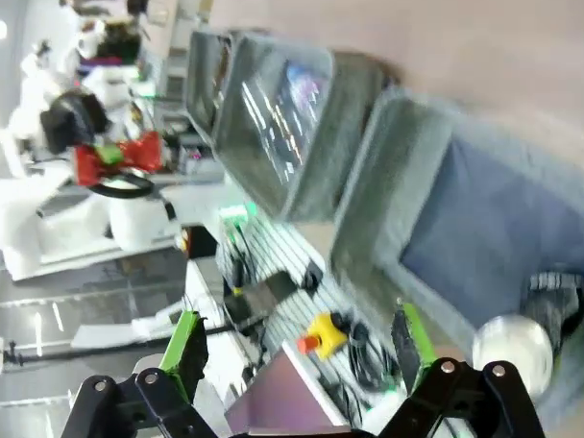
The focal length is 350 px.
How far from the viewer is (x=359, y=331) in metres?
0.643

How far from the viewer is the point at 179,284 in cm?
374.0

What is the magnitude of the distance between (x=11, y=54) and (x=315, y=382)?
515.9cm

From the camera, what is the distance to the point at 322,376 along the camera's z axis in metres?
0.777

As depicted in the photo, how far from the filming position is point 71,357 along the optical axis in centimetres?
55.0

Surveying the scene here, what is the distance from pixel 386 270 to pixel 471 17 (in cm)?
30.3

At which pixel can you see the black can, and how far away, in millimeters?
(556,301), 204 millimeters

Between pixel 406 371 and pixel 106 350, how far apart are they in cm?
66.8

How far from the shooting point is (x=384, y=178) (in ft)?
1.174

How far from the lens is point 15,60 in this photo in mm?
3354

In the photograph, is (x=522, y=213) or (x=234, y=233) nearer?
(x=522, y=213)

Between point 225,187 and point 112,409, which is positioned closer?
point 112,409

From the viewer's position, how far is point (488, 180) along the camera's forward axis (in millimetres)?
287

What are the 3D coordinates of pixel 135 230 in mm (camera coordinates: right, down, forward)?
(-418, 29, 871)

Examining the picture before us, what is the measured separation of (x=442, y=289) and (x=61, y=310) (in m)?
3.623

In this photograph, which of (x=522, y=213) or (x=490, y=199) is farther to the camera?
(x=490, y=199)

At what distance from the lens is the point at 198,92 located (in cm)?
84.4

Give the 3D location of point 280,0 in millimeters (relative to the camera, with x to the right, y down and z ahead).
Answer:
(-20, -414, 572)
